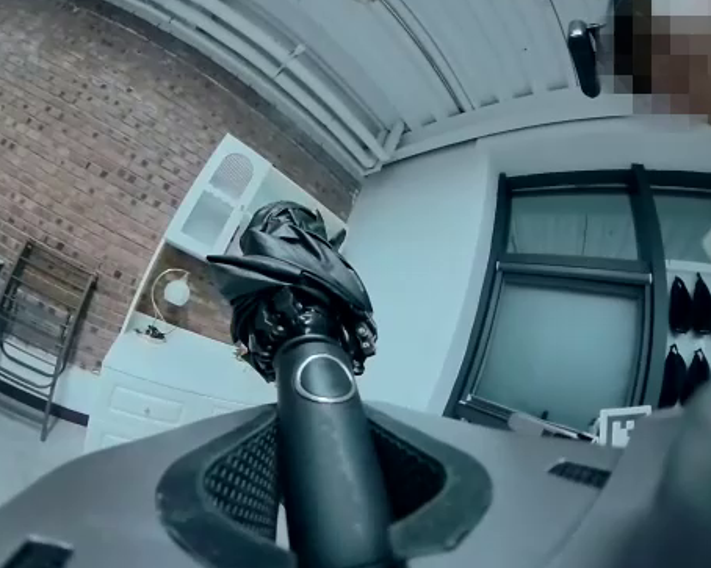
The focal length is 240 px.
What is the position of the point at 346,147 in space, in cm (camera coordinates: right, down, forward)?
(-4.6, -111.2, 178.0)

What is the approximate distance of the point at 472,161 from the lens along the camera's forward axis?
1452mm

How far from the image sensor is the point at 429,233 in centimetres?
145.5

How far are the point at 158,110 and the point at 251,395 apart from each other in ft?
5.86

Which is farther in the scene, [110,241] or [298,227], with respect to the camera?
[110,241]

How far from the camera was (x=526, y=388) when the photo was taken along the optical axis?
1054 mm

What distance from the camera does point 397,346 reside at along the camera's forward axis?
1.27 meters

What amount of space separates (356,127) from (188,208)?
4.092ft

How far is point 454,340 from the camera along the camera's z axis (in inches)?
44.15

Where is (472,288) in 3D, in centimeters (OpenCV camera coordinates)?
(61.5, 2.5, 121.4)

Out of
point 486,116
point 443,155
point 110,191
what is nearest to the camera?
point 110,191

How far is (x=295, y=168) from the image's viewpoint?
1.70 metres

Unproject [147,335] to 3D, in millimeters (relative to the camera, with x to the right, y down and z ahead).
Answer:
(-1039, 271, 914)

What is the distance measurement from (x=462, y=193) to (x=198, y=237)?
154.9 cm

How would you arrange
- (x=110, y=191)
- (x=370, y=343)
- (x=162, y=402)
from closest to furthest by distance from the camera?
(x=370, y=343) < (x=162, y=402) < (x=110, y=191)

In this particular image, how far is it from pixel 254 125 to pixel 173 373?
1681 millimetres

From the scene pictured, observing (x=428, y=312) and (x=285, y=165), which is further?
(x=285, y=165)

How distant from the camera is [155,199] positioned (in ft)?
3.47

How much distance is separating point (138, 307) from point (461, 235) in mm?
1917

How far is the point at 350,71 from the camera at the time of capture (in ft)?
4.77

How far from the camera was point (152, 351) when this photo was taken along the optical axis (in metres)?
0.83

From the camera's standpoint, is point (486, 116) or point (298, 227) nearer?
point (298, 227)

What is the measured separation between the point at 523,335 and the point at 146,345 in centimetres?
193.6
